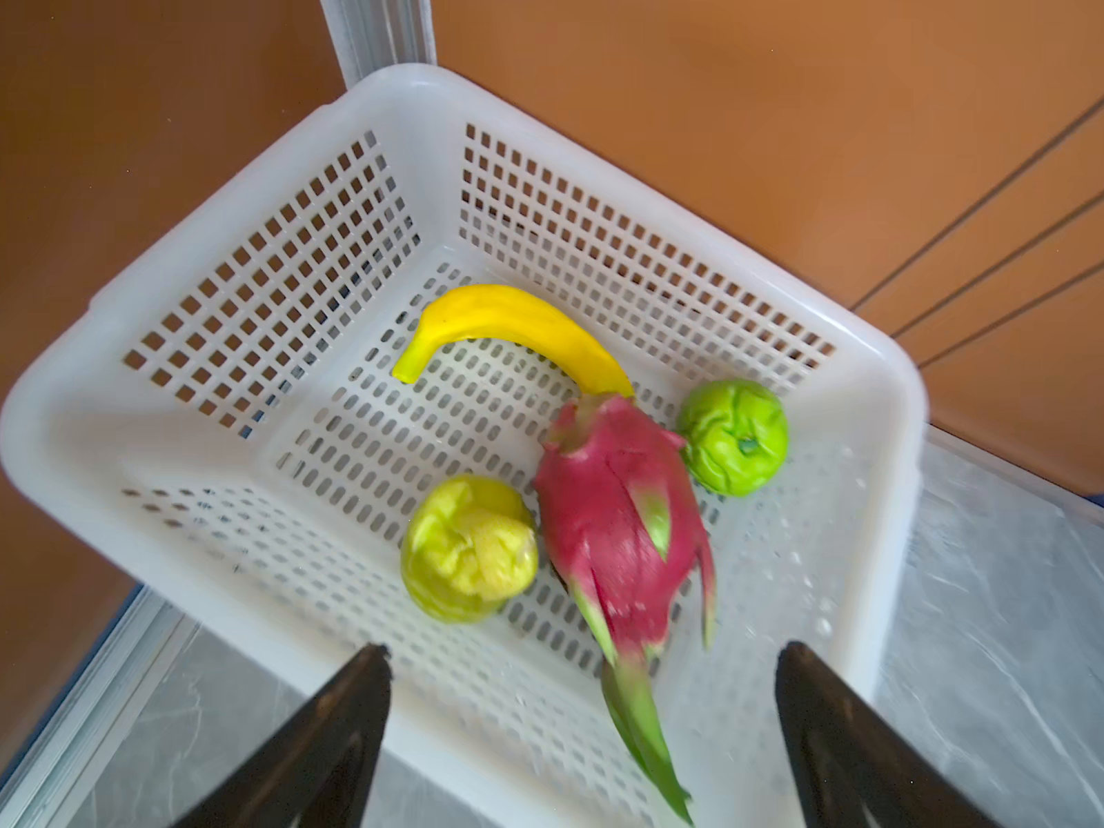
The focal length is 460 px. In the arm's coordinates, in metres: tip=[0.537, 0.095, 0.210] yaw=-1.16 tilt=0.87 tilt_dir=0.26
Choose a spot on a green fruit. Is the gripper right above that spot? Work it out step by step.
Green fruit: at (733, 426)
Spot straight below the gripper: (522, 635)
Gap right in the image ≈ 0.110 m
Gap up in the image ≈ 0.102 m
Image right, in the arm's axes = (cos(yaw), sin(yaw)) = (cos(-1.16), sin(-1.16)) = (0.399, -0.917)
Image up, in the arm's axes = (-sin(yaw), cos(yaw)) = (0.917, 0.399)
Move = gap right * image right + gap up * image up = 0.110 * (0.399, -0.917) + 0.102 * (0.917, 0.399) = (0.137, -0.060) m
Goal = tip + move = (0.537, 0.095) + (0.137, -0.060) = (0.674, 0.035) m
Length of the move = sqrt(0.137^2 + (-0.060)^2) = 0.150 m
Lined up (within 0.02 m)? 0.150 >= 0.02, so no
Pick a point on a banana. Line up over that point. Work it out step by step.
Banana: at (479, 312)
Spot straight below the gripper: (522, 635)
Gap right in the image ≈ -0.038 m
Gap up in the image ≈ 0.180 m
Image right, in the arm's axes = (cos(yaw), sin(yaw)) = (cos(-1.16), sin(-1.16)) = (0.399, -0.917)
Image up, in the arm's axes = (-sin(yaw), cos(yaw)) = (0.917, 0.399)
Move = gap right * image right + gap up * image up = -0.038 * (0.399, -0.917) + 0.180 * (0.917, 0.399) = (0.150, 0.107) m
Goal = tip + move = (0.537, 0.095) + (0.150, 0.107) = (0.687, 0.202) m
Length of the move = sqrt(0.150^2 + 0.107^2) = 0.184 m
Lined up to begin with (within 0.02 m)? 0.184 >= 0.02, so no
